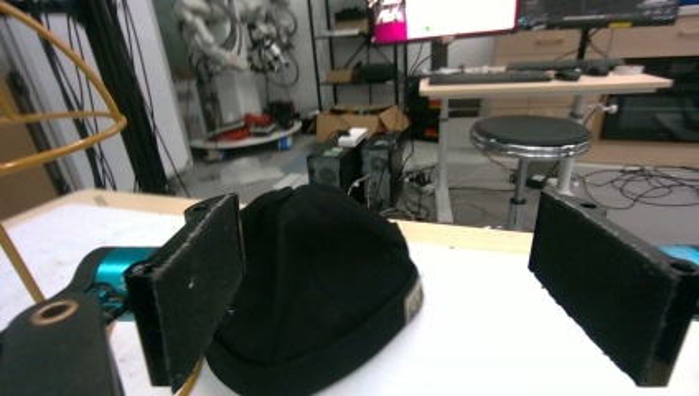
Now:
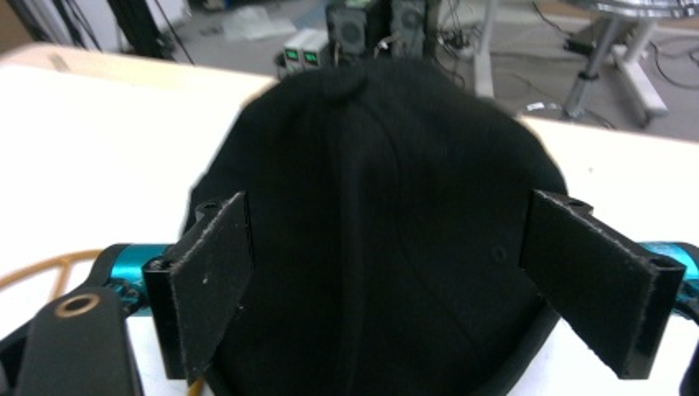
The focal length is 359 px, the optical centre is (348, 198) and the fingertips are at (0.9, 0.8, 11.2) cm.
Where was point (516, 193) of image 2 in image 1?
[374, 245]
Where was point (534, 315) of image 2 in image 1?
[382, 305]
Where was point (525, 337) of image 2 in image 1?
[375, 314]
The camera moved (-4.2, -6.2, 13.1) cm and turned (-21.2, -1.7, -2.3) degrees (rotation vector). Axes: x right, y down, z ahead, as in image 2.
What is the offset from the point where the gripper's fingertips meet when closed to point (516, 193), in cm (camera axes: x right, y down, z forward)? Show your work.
In image 1: (374, 245)
Lens distortion: small
Without the rotation = (374, 245) rotated by (21.2, 1.7, 2.3) degrees = (386, 111)
Disparity in x = 386 - 516 = -130 px
Pixels from centre = 386 - 348 = 38 px
Depth = (focal length * move right - pixels from centre * move ahead) / disparity = (359 * (-4.2) - 38 * 13.1) / (-130) = (-1507.8 - 497.8) / (-130) = -2005.6 / (-130) = 15.4 cm
Right of the camera = (x - centre x) * depth / focal length = (516 - 348) * 15.4 / 359 = 7.2 cm
Down from the camera = (y - centre y) * depth / focal length = (193 - 198) * 15.4 / 359 = -0.2 cm
From the fingertips = (right, down, depth) - fingertips = (7.2, -0.2, 15.4) - (0.9, 0.8, 11.2) = (6.3, -1.0, 4.2) cm
Between the fingers? no
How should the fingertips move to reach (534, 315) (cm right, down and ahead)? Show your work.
In image 1: (382, 305)
Lens distortion: small
Without the rotation = (382, 305) rotated by (21.2, 1.7, 2.3) degrees = (390, 171)
Disparity in x = 390 - 534 = -144 px
Pixels from centre = 390 - 348 = 42 px
Depth = (focal length * move right - pixels from centre * move ahead) / disparity = (359 * (-4.2) - 42 * 13.1) / (-144) = (-1507.8 - 550.2) / (-144) = -2058 / (-144) = 14.3 cm
Right of the camera = (x - centre x) * depth / focal length = (534 - 348) * 14.3 / 359 = 7.4 cm
Down from the camera = (y - centre y) * depth / focal length = (315 - 198) * 14.3 / 359 = 4.7 cm
From the fingertips = (right, down, depth) - fingertips = (7.4, 4.7, 14.3) - (0.9, 0.8, 11.2) = (6.5, 3.9, 3.1) cm
Between the fingers? no
